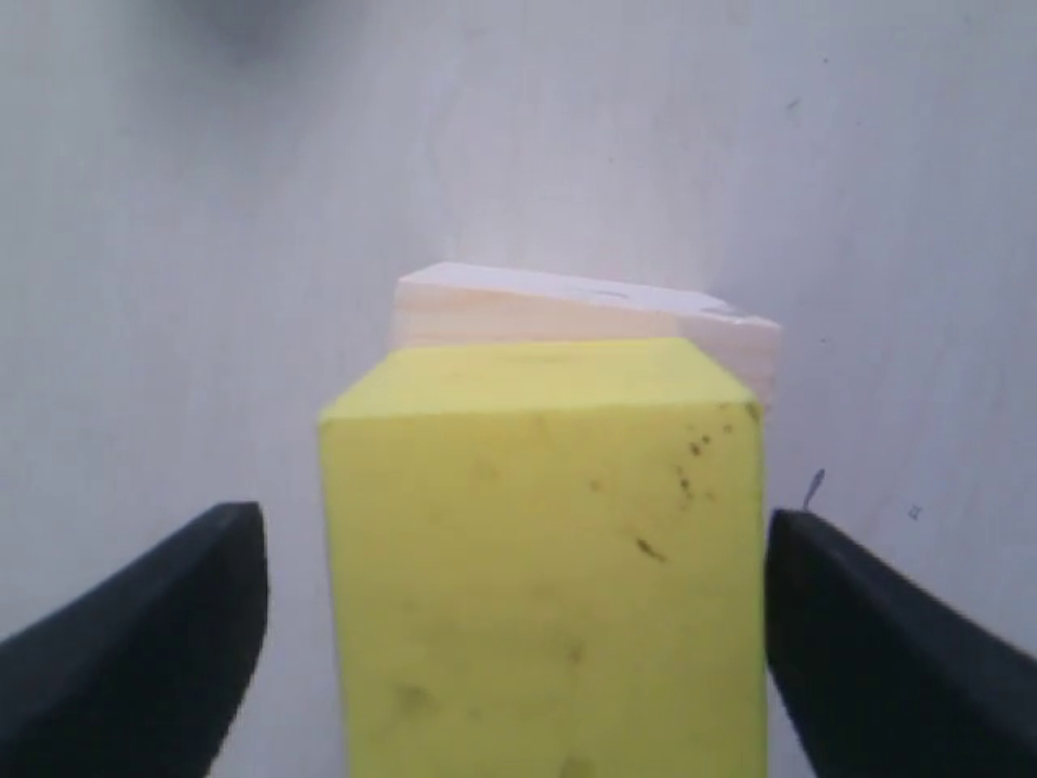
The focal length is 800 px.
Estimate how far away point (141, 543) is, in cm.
25.6
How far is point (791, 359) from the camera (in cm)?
24.1
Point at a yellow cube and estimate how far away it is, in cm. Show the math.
Pixel: (545, 522)
Edge pixels: (330, 562), (761, 557)
Size in the image = √((761 - 330)² + (562 - 557)²) = 431 px
Actual size ≈ 5.8 cm
Depth = focal length × actual size / size in the image = 800 × 5.8 / 431 = 10.8 cm
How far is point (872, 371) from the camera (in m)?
0.241
